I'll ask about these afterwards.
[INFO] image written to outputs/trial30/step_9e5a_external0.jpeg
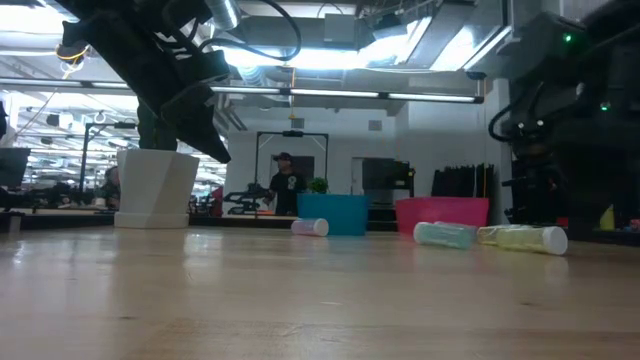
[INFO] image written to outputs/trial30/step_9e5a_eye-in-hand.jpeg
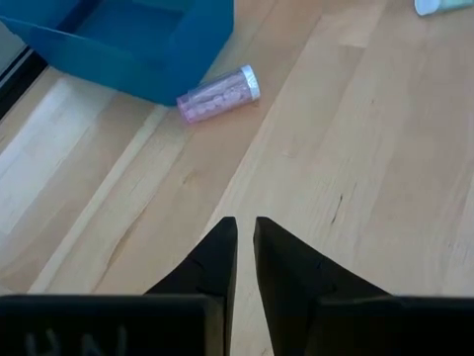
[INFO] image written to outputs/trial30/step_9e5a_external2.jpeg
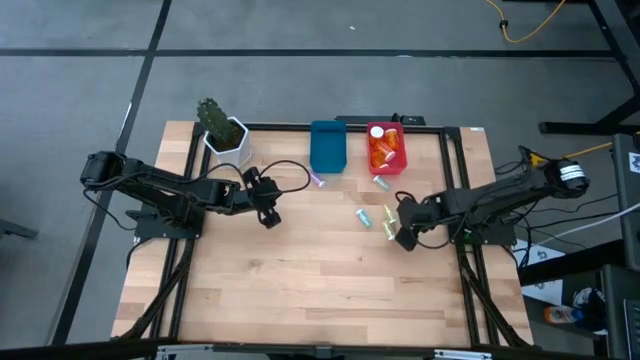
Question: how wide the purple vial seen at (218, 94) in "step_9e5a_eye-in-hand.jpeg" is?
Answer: about 1.0 inches

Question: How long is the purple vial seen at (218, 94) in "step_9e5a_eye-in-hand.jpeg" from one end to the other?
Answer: about 2.5 inches

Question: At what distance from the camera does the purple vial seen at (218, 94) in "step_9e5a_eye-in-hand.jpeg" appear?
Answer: about 9.7 inches

